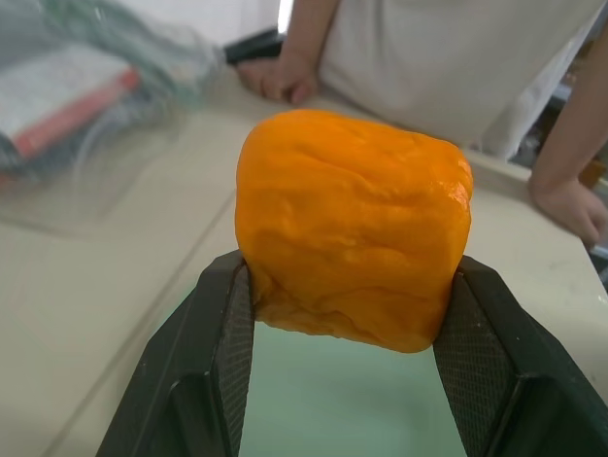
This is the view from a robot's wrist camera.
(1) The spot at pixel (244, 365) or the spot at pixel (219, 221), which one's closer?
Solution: the spot at pixel (244, 365)
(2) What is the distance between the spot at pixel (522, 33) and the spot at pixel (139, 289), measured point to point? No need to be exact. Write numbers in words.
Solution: five hundred thirty-five millimetres
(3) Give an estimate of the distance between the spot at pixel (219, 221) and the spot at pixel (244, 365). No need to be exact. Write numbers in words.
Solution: two hundred seventy-three millimetres
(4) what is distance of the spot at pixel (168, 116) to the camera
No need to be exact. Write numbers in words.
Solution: four hundred fifty-four millimetres
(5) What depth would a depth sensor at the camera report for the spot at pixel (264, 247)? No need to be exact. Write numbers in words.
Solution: eighty-three millimetres
